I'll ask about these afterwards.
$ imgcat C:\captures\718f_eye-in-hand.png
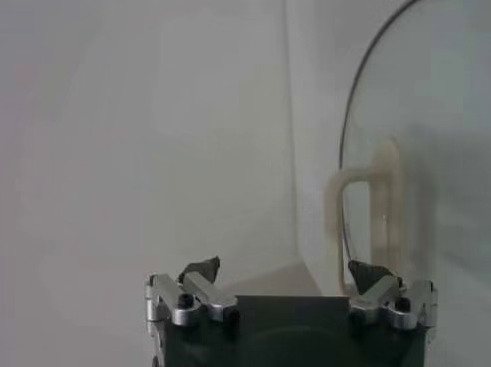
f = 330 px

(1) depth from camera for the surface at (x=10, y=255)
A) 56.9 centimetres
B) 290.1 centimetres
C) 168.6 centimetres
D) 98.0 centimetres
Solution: A
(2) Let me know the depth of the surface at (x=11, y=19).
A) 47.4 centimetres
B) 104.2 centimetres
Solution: A
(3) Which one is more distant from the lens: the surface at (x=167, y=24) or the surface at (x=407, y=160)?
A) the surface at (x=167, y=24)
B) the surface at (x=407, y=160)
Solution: A
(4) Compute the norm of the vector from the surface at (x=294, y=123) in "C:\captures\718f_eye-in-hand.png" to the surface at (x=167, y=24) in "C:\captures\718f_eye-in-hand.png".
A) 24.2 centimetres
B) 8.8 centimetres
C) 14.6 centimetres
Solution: A
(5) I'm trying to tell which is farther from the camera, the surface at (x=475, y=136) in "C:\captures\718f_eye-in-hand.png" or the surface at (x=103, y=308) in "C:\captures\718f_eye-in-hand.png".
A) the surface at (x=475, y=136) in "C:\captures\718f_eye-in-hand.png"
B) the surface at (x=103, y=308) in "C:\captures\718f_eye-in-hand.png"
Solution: B
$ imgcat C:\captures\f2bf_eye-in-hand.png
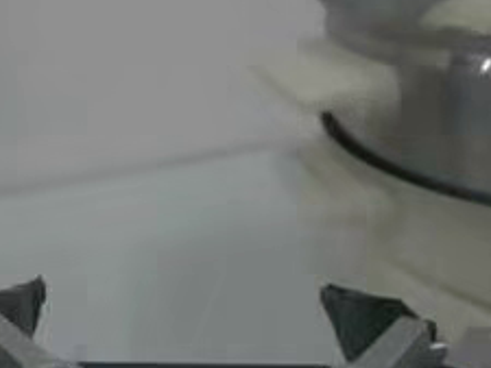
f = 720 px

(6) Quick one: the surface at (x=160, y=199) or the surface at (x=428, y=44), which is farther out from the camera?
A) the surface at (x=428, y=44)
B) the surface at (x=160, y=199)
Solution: B
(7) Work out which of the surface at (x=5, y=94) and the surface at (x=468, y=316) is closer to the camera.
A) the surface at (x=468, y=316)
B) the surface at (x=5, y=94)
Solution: A
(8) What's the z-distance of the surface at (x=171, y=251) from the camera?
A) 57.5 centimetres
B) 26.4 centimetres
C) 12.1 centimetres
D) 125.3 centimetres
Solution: A
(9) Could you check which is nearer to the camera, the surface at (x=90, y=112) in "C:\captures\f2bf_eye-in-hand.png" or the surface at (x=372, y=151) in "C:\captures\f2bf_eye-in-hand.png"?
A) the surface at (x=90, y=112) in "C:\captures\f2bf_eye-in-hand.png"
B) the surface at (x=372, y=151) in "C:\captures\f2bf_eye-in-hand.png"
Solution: B
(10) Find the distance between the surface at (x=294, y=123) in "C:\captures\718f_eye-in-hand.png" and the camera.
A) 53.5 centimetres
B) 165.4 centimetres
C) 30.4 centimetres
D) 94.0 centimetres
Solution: A
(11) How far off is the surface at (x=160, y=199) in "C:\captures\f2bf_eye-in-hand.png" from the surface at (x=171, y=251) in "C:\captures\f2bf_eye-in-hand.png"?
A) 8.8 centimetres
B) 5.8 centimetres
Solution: A
